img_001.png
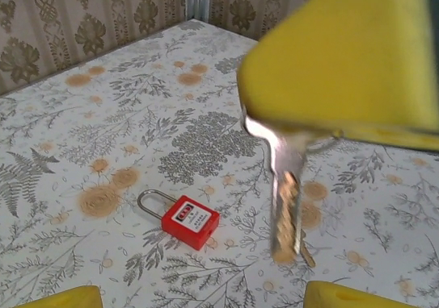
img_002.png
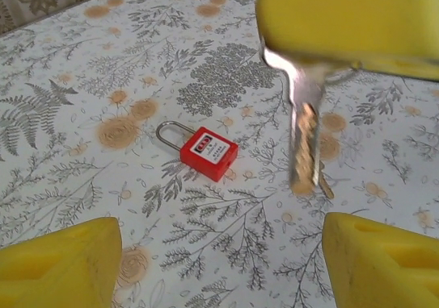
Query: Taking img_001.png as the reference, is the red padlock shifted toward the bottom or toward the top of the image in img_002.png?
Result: Toward the top
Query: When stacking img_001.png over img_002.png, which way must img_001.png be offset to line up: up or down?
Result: Up
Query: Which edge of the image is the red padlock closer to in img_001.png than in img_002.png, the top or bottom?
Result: Bottom
